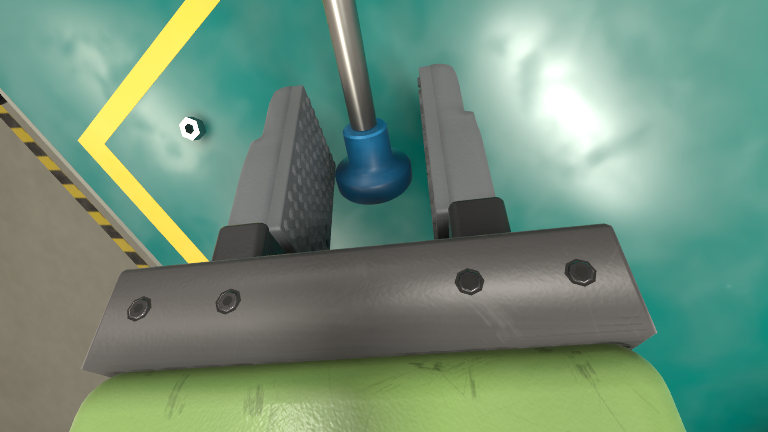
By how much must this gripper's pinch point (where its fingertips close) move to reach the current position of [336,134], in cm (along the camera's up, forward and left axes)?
(0.7, 5.2, 1.8)

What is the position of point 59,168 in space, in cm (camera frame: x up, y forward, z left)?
(14.4, 114.1, 98.2)

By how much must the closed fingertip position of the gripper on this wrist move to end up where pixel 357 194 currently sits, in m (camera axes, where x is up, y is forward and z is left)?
(-0.025, -0.012, 0.004)

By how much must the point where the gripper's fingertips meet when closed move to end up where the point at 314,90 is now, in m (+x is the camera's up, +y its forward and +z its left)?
(0.027, 0.048, 0.028)

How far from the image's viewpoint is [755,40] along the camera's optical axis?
13.9 cm

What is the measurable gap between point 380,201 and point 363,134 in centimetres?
2.1

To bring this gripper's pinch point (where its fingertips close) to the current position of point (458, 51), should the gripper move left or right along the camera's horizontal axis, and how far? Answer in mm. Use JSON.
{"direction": "right", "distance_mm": 36}

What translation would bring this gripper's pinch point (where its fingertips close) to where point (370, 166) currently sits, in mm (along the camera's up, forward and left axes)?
(-16, -13, 0)

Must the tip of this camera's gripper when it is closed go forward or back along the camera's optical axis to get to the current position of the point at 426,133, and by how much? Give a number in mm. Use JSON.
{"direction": "back", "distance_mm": 33}

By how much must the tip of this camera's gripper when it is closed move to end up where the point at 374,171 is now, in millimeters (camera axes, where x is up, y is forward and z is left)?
(-18, -12, -1)

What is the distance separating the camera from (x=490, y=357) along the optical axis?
58 mm

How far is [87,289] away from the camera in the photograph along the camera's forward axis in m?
1.26

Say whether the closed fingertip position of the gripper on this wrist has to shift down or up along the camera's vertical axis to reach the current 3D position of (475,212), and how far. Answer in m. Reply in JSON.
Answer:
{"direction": "down", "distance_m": 0.031}

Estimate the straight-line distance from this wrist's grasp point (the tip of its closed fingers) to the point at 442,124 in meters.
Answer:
0.04

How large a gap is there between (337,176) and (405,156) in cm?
2.3

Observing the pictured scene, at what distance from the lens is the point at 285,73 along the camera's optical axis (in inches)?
6.92

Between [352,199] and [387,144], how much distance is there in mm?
20

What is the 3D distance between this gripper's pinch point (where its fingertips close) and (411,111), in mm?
48

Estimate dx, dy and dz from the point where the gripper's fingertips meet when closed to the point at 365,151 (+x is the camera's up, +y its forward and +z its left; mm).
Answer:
(-12, -16, 1)

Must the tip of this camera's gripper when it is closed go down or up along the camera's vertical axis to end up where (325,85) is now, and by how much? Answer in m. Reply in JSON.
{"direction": "up", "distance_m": 0.029}
